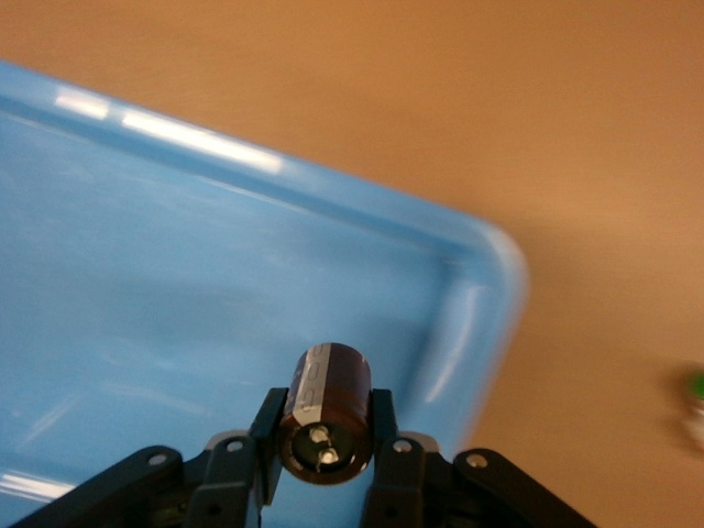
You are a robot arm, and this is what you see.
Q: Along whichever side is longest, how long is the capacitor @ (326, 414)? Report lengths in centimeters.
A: Probably 4.9 centimeters.
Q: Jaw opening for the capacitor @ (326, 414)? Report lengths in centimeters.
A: My estimate is 2.7 centimeters.
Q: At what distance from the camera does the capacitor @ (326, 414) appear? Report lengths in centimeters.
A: Looks like 12.7 centimeters.
